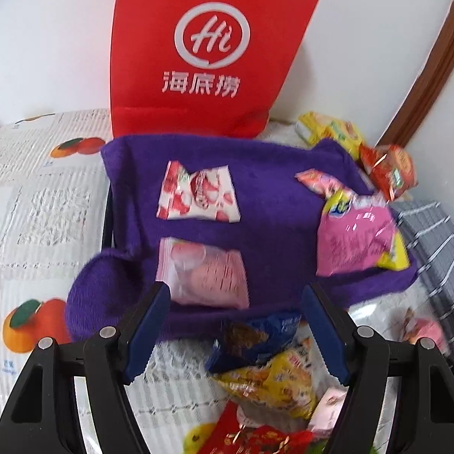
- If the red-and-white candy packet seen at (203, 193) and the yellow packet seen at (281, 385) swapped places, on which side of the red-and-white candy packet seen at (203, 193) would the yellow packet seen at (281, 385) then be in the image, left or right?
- Left
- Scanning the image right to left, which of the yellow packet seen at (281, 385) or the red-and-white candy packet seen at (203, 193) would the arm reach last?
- The red-and-white candy packet
